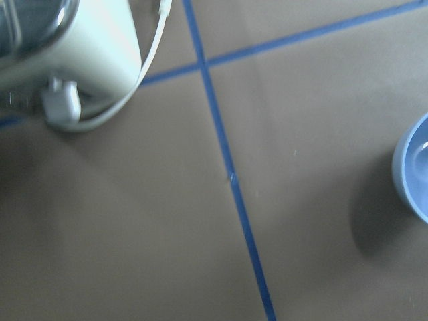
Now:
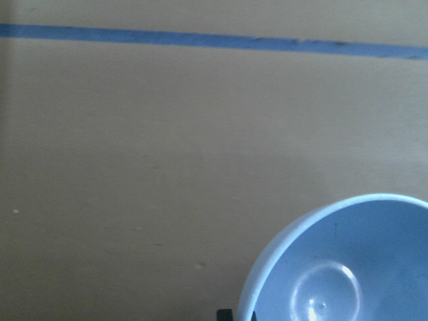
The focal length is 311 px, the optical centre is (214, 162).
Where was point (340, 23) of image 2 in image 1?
out of view
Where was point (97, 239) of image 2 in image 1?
[347, 153]
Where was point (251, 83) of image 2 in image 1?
[407, 31]
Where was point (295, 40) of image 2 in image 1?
out of view
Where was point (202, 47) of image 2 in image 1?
[370, 19]
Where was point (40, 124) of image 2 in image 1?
[290, 98]
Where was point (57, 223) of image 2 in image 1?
[321, 151]
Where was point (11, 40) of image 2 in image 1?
[254, 54]
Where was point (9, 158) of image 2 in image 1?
[279, 124]
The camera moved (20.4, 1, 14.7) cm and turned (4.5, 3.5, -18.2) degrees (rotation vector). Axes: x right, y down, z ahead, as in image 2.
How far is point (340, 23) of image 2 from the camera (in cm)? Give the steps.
Match in image 1: out of view, so can't triangulate
Depth ≈ 23.6 cm
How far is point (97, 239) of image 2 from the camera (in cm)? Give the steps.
Match in image 1: (347, 153)
Lens distortion: small
With the camera's turn undone = (347, 153) rotated by (-4.5, -3.5, 18.2) degrees = (319, 215)
Parallax in x = 319 − 97 = 222 px
Pixels from centre = 319 − 214 = 105 px
Depth = (focal length × move right − pixels from centre × move ahead) / parallax = (311 × 20.4 − 105 × 14.7) / 222 = (6344.4 − 1543.5) / 222 = 4800.9 / 222 = 21.6 cm
